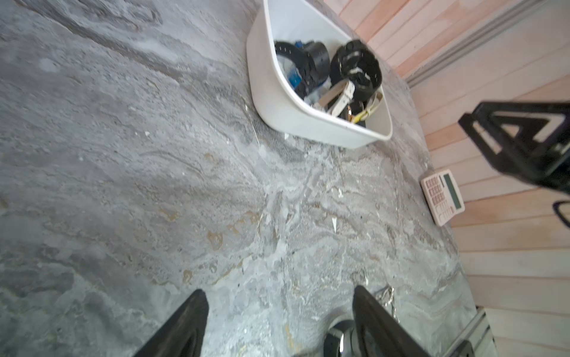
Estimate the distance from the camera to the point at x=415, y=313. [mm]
338 millimeters
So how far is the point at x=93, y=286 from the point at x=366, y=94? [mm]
334 millimeters
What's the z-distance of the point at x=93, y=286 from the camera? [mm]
125 millimeters
